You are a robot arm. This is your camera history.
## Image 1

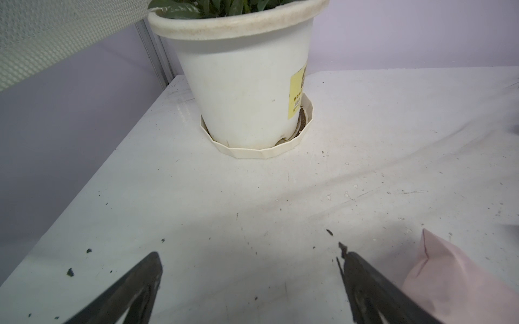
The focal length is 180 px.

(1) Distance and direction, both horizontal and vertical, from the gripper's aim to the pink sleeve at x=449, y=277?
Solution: right: 4.4 inches, down: 0.7 inches
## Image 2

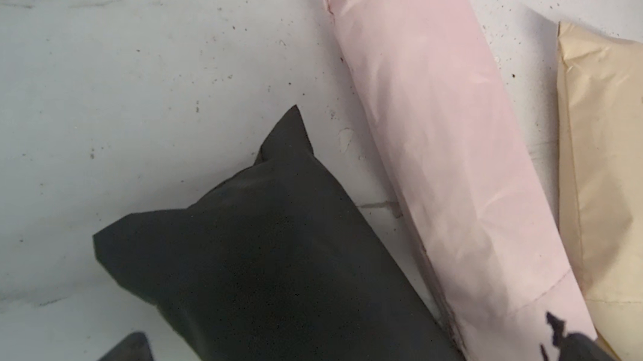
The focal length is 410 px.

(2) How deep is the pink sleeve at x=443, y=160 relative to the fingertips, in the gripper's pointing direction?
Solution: about 2.9 inches
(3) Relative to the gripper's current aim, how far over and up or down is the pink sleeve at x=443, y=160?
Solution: right: 1.2 inches, up: 0.2 inches
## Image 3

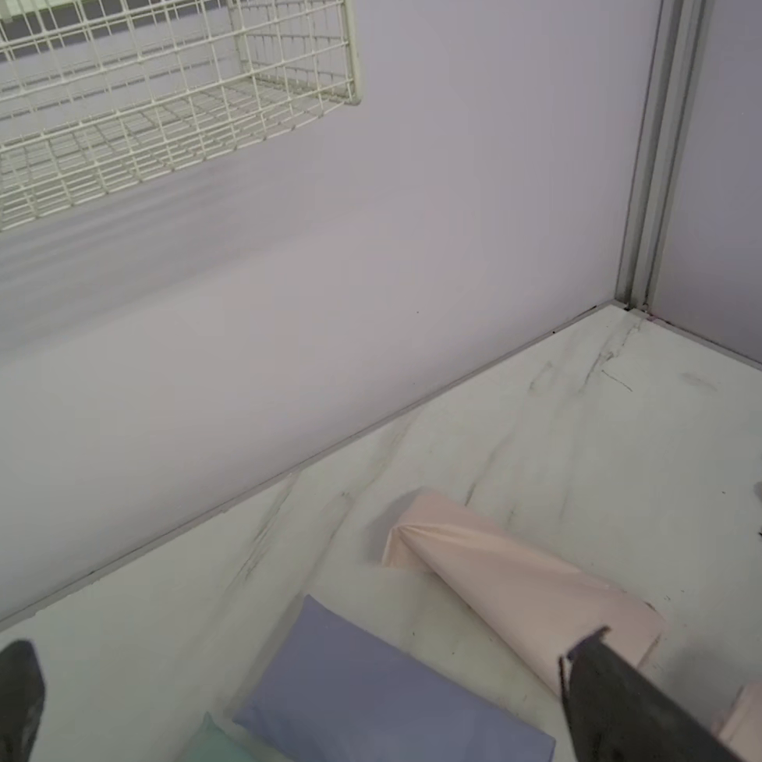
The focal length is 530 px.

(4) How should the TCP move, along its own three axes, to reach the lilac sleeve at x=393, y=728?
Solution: right: 1.8 inches, down: 8.6 inches, forward: 4.7 inches
